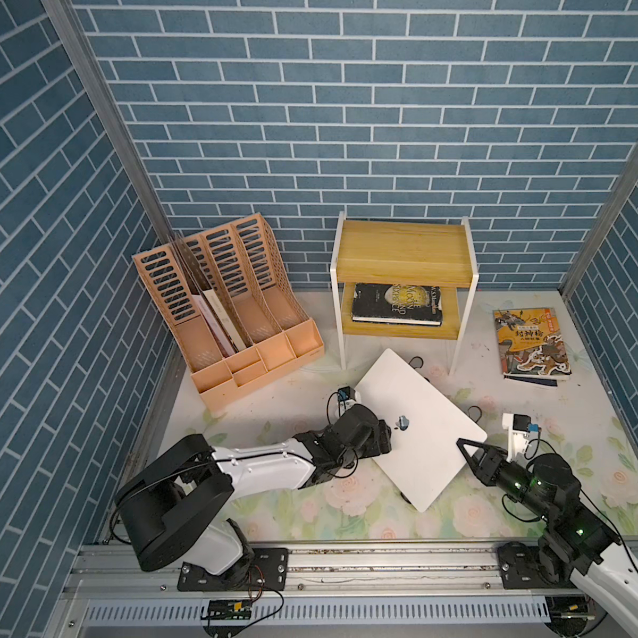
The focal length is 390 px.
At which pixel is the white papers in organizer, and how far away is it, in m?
(228, 338), 0.929 m
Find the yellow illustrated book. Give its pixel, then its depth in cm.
(530, 342), 108.5 cm
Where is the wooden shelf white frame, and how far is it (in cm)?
(441, 254), 84.2 cm
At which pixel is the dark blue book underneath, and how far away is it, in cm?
(534, 380), 101.4 cm
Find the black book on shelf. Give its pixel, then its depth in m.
(372, 303), 0.961 m
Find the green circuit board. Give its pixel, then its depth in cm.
(213, 610), 73.1 cm
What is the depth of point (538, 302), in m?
1.220
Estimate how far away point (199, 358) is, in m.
1.075
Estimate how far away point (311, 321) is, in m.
1.040
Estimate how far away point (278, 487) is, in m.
0.570
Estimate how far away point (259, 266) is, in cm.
114.8
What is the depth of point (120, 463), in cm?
91.0
